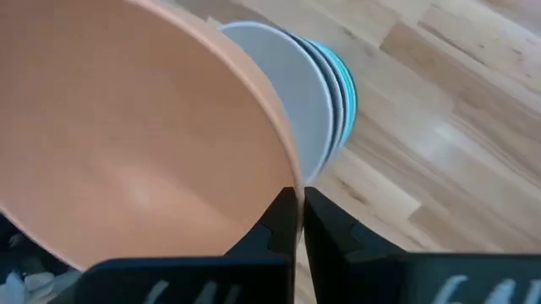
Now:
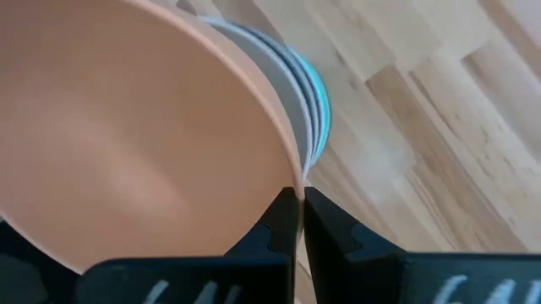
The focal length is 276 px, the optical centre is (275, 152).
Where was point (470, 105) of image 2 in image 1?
[491, 30]
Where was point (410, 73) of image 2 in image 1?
[418, 22]
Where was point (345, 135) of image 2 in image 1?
[376, 101]
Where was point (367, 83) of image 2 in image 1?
[381, 47]
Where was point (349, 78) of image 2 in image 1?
[363, 48]
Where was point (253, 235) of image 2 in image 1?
on the gripper
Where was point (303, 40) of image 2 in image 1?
[312, 31]
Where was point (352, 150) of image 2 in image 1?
[388, 113]
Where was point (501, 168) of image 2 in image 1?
out of view
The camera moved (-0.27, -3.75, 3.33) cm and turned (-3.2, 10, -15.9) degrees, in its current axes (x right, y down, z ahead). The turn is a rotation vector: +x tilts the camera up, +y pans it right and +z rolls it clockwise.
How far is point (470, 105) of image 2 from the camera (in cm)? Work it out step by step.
Match in image 1: (491, 30)
Lens distortion: small
Corrected for the turn = (491, 30) rotated by (3.2, -10, 15.9) degrees = (449, 79)
Disparity in y = 79 - 105 = -26 px
Pixels from centre = 79 - 152 = -73 px
Depth = (focal length × move down - pixels from centre × move ahead) / disparity = (276 × (-3.75) - (-73) × 3.33) / (-26) = (-1035 - (-243.09)) / (-26) = -791.91 / (-26) = 30.5 cm
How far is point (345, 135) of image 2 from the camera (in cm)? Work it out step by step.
Match in image 1: (376, 101)
Lens distortion: small
Corrected for the turn = (376, 101) rotated by (3.2, -10, 15.9) degrees = (337, 110)
Disparity in y = 110 - 135 = -25 px
Pixels from centre = 110 - 152 = -42 px
Depth = (focal length × move down - pixels from centre × move ahead) / disparity = (276 × (-3.75) - (-42) × 3.33) / (-25) = (-1035 - (-139.86)) / (-25) = -895.14 / (-25) = 35.8 cm
